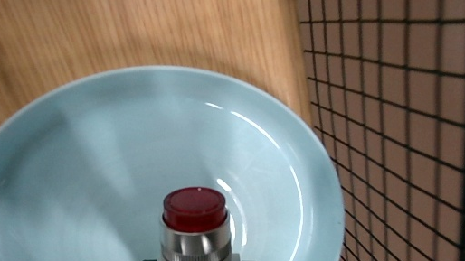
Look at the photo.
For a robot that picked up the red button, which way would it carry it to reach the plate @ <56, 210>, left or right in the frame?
left

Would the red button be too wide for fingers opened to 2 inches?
no

